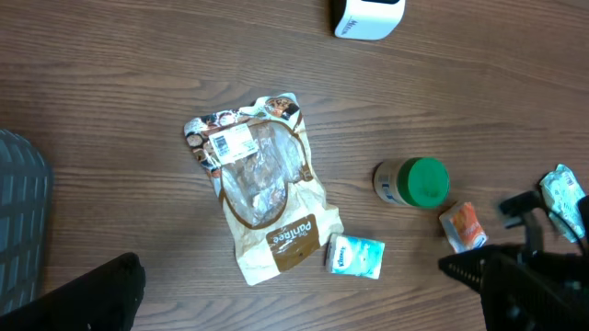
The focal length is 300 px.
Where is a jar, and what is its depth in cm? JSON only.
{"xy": [411, 179], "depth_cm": 37.4}
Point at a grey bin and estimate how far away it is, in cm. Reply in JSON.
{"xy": [25, 169], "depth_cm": 25.3}
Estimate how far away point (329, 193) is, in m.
0.433
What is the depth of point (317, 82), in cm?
43.4
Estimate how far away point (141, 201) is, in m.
0.363
